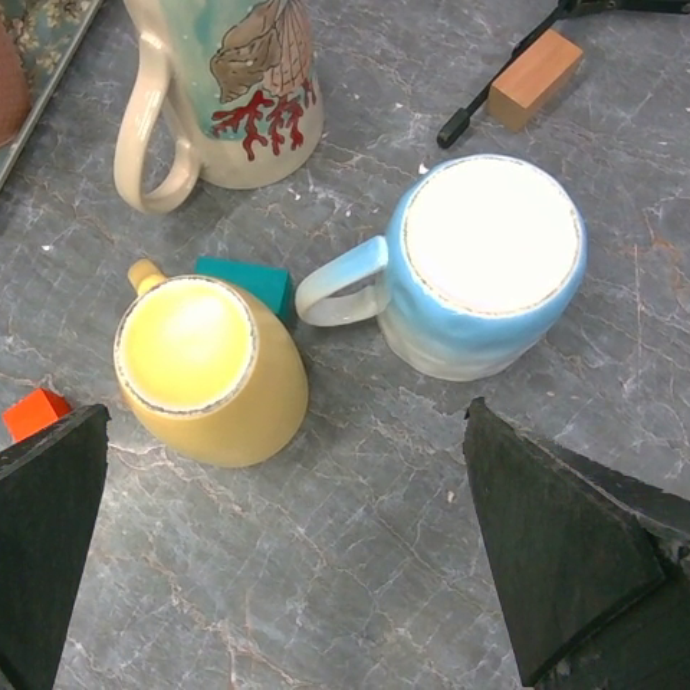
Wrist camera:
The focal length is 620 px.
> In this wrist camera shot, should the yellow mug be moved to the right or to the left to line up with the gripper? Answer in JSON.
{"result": "right"}
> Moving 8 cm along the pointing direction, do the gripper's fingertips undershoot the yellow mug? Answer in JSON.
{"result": false}
